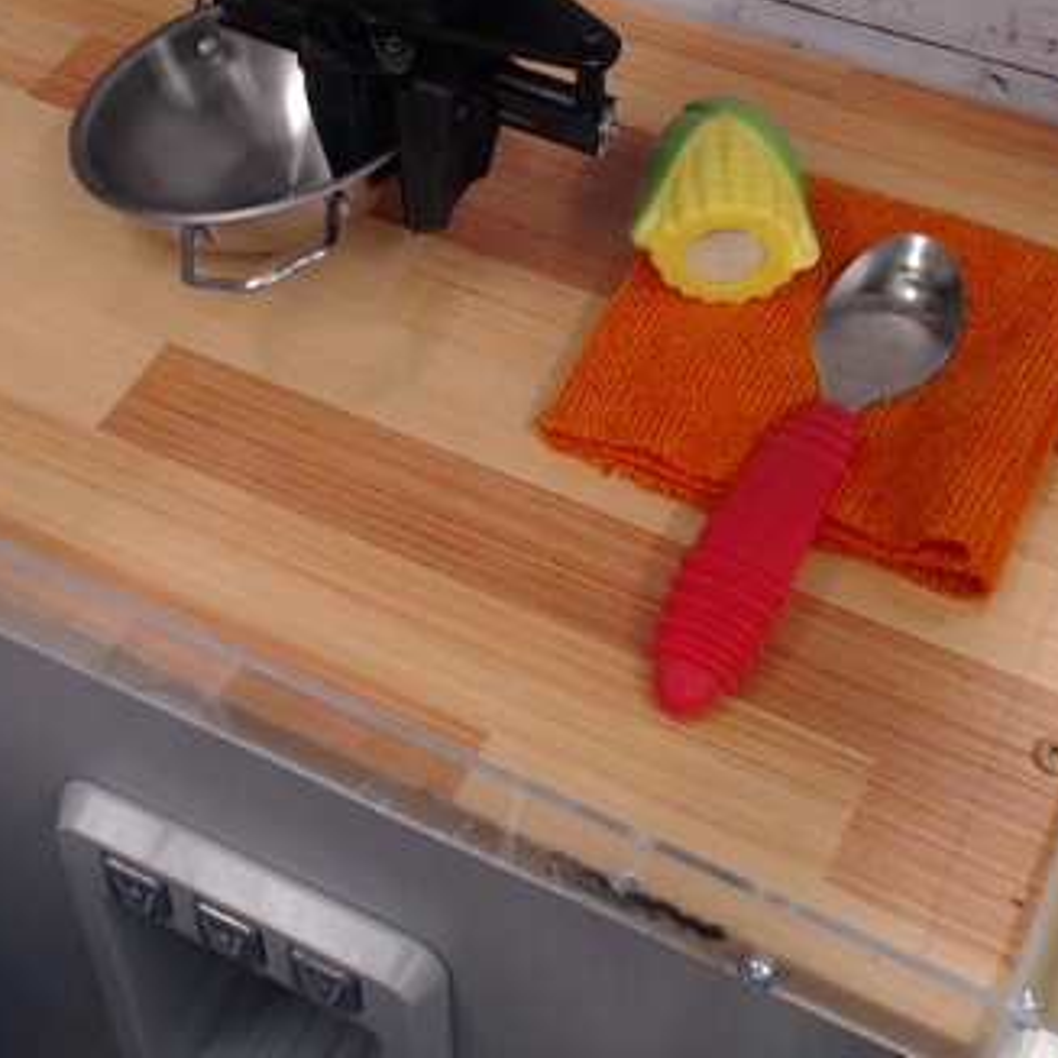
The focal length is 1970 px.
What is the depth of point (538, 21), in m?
0.423
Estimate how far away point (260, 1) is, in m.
0.462
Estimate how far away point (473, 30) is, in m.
0.422
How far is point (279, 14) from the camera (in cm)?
45.8
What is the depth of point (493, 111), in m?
0.442
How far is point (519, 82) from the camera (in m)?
0.437
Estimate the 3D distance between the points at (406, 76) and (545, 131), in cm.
3.6
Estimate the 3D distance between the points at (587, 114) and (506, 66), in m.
0.024
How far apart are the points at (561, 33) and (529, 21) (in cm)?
0.8
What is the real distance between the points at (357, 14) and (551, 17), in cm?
4.3
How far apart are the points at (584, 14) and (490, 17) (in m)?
0.020
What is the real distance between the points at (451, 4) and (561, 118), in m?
0.035
